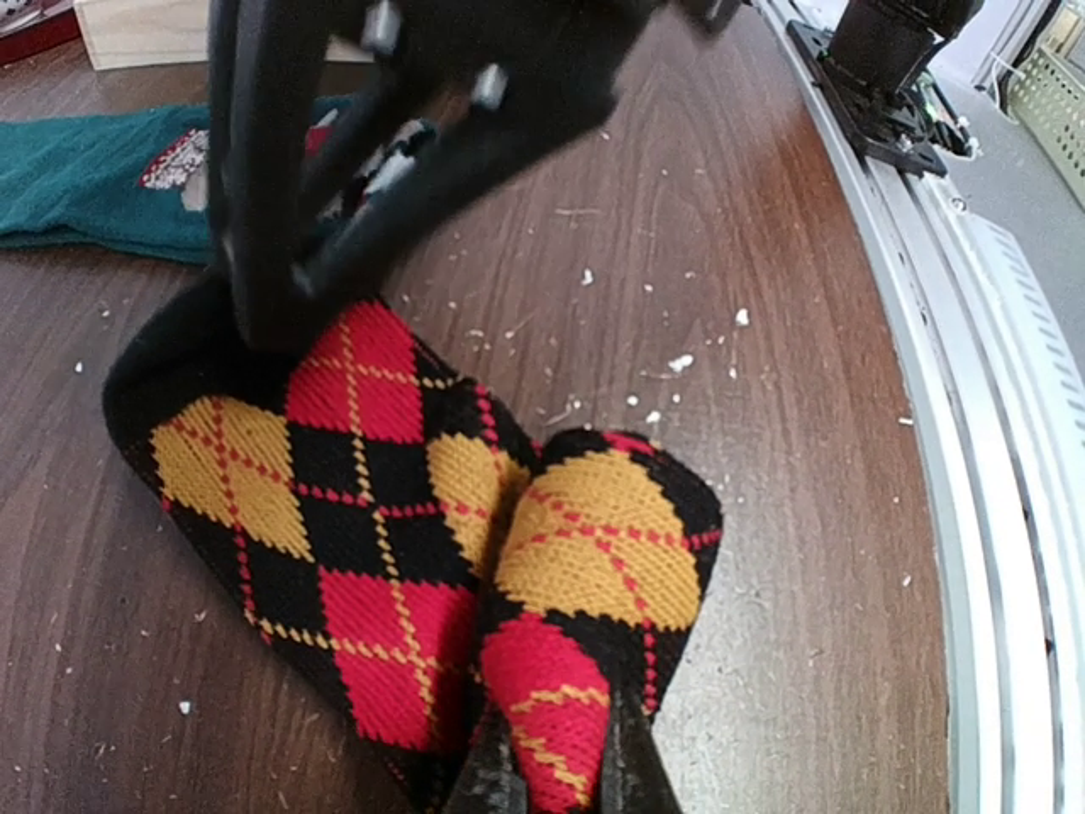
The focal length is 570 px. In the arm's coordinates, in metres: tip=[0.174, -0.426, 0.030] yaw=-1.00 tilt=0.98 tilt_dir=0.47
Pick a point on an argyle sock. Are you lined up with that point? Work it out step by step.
Argyle sock: at (607, 555)
Going straight down, the gripper lands at: (548, 717)
Gap right in the image ~ 0.005 m
Gap up in the image ~ 0.025 m
Image right, in the arm's axes = (cos(yaw), sin(yaw)) = (cos(-1.00), sin(-1.00)) = (0.540, -0.841)
Image up, in the arm's axes = (-sin(yaw), cos(yaw)) = (0.841, 0.540)
Move = gap right * image right + gap up * image up = 0.005 * (0.540, -0.841) + 0.025 * (0.841, 0.540) = (0.024, 0.009) m
Target = tip + move = (0.174, -0.426) + (0.024, 0.009) = (0.198, -0.417) m
Length of the move = sqrt(0.024**2 + 0.009**2) = 0.026 m
Lined up (within 0.02 m)? 0.026 >= 0.02, so no
